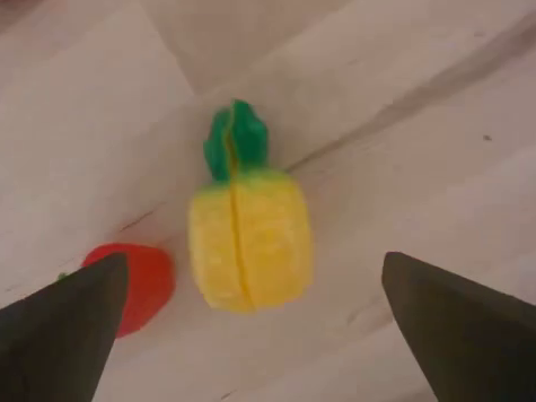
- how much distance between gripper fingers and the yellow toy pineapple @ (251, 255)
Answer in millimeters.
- From the fingertips, the distance to the yellow toy pineapple @ (251, 255) comes to 17 mm.
